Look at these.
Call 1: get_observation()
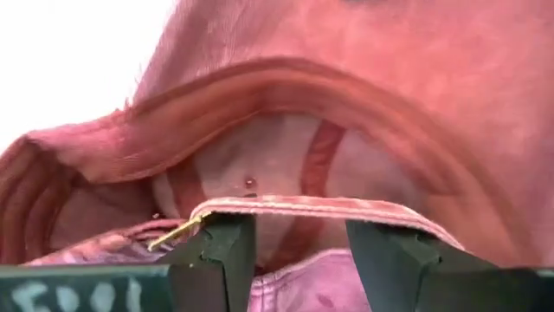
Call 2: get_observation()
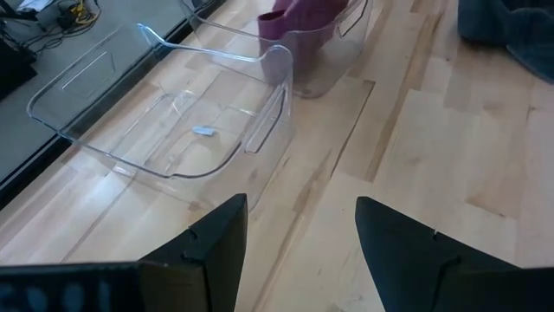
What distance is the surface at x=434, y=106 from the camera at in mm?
345
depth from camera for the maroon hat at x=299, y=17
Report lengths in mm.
317
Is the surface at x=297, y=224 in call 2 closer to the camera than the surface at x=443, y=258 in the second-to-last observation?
Nope
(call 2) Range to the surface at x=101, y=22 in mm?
2475
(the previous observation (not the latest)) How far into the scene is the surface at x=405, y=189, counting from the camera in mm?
141
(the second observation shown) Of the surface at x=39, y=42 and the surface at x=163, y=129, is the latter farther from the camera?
Nope
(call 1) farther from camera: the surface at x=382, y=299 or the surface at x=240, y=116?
surface at x=240, y=116
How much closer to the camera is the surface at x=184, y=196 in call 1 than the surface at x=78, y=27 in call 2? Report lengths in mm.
2333
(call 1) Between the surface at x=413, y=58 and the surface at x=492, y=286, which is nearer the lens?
surface at x=492, y=286
